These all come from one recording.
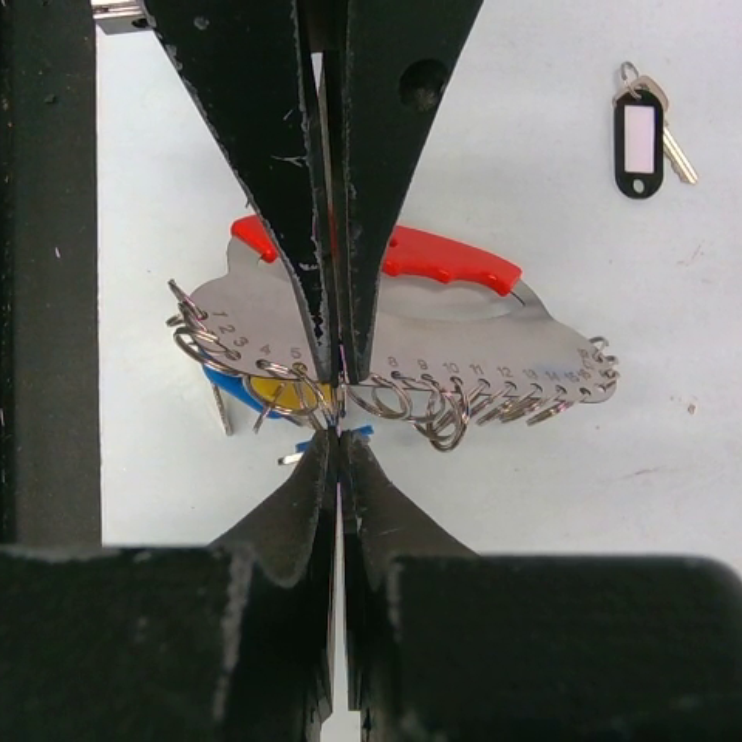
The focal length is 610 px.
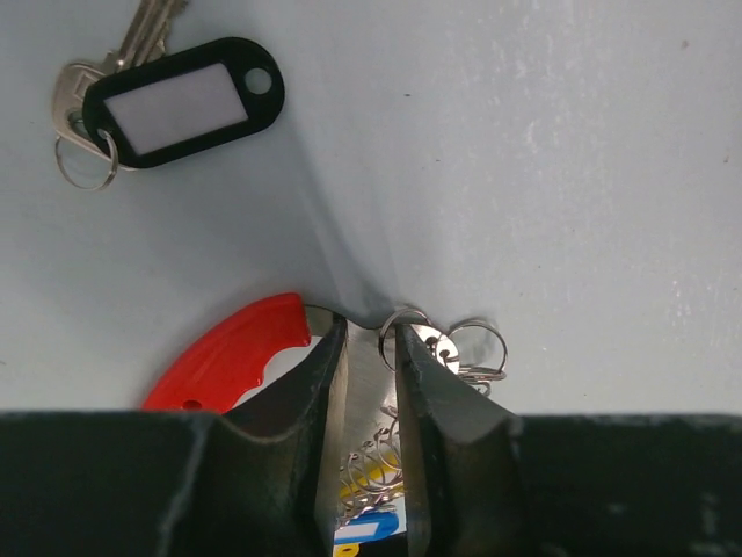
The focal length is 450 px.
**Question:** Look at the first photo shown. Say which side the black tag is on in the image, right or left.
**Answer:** right

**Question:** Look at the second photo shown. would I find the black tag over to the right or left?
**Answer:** left

